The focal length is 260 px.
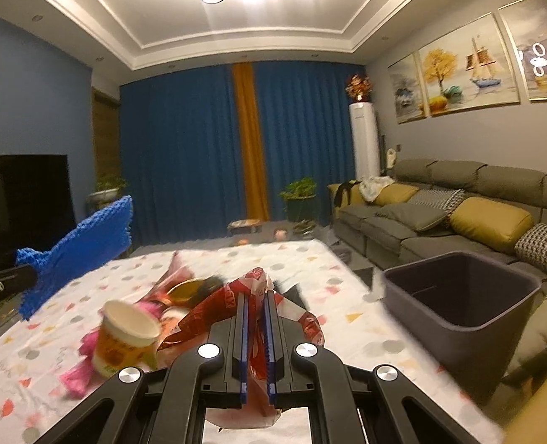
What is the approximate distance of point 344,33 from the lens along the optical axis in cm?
265.1

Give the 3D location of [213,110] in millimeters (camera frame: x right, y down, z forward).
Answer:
(-782, -1515, 3212)

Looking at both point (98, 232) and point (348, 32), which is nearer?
point (98, 232)

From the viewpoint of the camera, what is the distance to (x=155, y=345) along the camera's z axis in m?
0.250

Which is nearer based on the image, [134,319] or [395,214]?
[134,319]

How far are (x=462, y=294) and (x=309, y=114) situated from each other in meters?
3.385

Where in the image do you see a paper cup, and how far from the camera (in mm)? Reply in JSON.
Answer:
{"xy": [123, 341], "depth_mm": 212}

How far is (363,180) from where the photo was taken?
2937mm

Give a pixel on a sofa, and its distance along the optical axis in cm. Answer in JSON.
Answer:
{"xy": [466, 224], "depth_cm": 142.9}

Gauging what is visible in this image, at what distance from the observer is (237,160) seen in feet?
11.031

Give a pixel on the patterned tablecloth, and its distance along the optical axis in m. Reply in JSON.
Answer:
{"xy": [324, 274], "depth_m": 0.560}

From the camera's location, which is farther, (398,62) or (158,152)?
(158,152)

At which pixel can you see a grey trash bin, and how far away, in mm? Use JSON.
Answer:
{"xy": [462, 299], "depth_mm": 412}

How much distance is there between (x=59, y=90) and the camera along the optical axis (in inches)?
62.58

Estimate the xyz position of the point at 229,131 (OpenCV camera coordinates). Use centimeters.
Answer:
(-56.5, -122.0, 328.6)

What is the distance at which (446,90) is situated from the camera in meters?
1.876

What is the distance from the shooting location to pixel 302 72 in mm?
3261

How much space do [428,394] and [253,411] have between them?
240 millimetres

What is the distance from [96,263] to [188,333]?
14.9 centimetres

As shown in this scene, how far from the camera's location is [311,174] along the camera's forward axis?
351.5 centimetres

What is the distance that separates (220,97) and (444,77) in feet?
9.060
